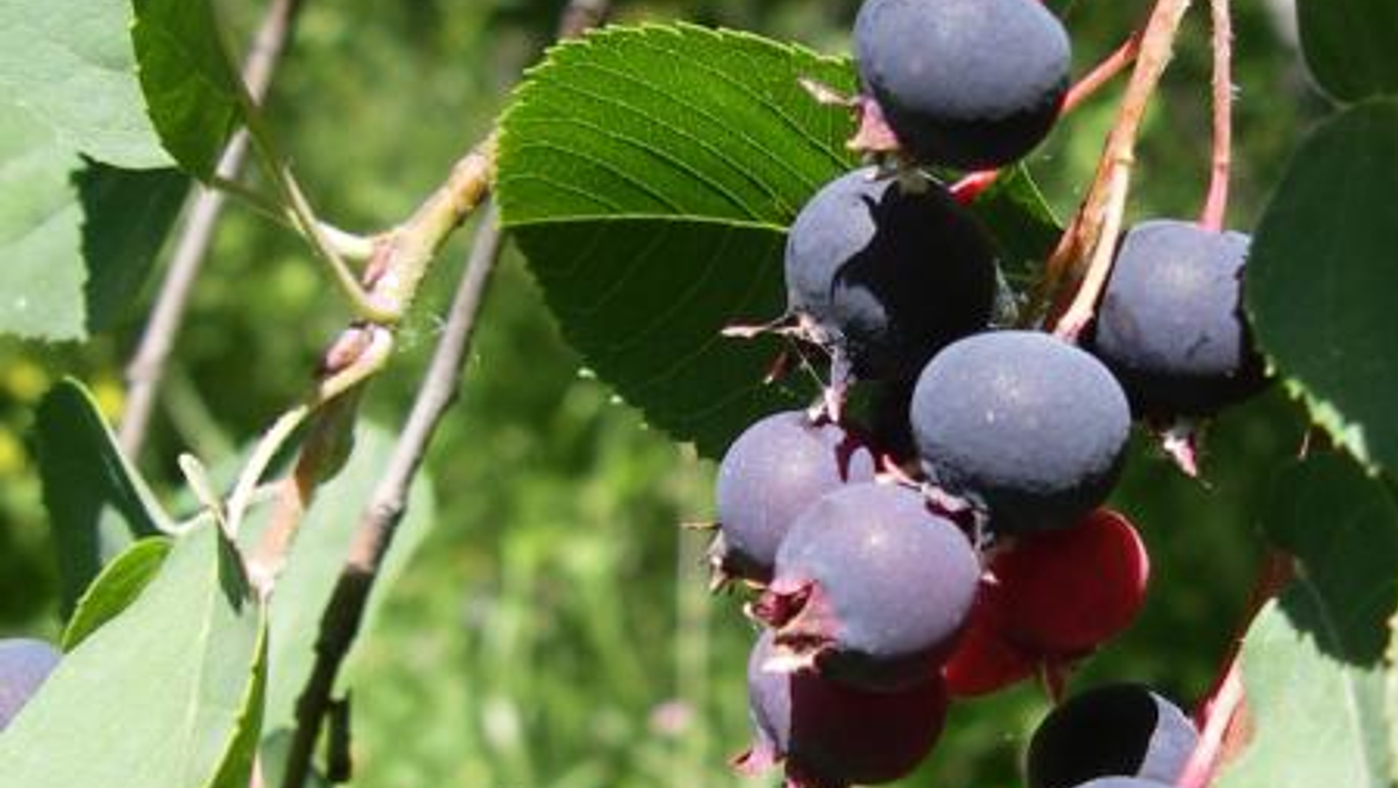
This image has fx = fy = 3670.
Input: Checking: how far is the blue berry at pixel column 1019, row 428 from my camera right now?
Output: 17.9 centimetres.
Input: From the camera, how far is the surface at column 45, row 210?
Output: 24.7 centimetres.
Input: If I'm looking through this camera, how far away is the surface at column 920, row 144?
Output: 18.4 centimetres.
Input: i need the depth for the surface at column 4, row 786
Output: 19.9 centimetres.
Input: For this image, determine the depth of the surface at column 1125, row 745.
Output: 18.8 centimetres.
